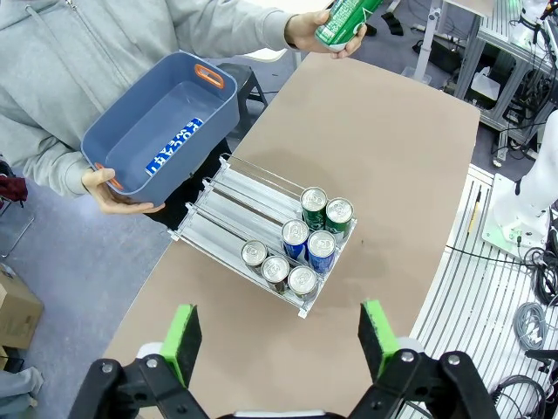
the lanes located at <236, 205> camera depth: 76.5 cm
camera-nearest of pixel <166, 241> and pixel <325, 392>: Pixel <325, 392>
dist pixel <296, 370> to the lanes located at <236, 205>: 40.9 cm
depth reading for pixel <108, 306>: 161.9 cm
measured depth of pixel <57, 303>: 165.0 cm
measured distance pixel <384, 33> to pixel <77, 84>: 261.9 cm
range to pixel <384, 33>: 233.5 cm
